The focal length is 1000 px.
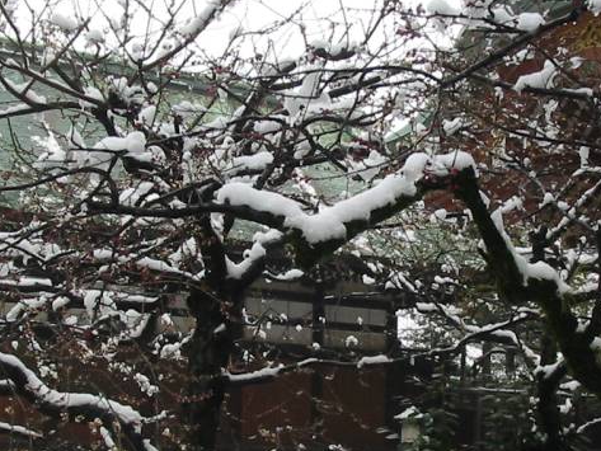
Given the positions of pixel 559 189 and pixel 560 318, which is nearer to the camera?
pixel 560 318

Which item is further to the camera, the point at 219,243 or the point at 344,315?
the point at 344,315

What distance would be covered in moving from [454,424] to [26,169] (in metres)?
4.51

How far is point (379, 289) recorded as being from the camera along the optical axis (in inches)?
346

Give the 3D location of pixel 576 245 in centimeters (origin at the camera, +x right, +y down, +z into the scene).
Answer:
(247, 19, 894)

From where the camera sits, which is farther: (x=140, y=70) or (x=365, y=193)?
(x=140, y=70)

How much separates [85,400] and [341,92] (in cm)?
231

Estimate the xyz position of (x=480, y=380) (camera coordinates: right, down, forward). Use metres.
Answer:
(3.18, 2.73, 17.47)

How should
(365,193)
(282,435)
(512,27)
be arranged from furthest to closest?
(282,435)
(512,27)
(365,193)

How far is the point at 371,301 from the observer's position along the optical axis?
2033 centimetres

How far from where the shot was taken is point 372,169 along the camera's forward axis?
595 cm

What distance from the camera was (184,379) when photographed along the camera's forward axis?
235 inches

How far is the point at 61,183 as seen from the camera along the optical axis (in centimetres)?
693

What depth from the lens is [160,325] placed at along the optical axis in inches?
289

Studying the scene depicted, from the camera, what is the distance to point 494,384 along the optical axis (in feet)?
54.7

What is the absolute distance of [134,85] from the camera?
6.71 metres

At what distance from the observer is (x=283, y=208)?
4.16 metres

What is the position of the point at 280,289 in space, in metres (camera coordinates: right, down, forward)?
(-0.38, 1.20, 18.68)

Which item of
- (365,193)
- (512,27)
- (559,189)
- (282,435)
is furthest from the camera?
(282,435)

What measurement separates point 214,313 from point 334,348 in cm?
1330

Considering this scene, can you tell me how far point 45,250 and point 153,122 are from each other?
108cm

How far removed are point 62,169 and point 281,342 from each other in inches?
508

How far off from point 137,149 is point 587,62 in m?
4.66
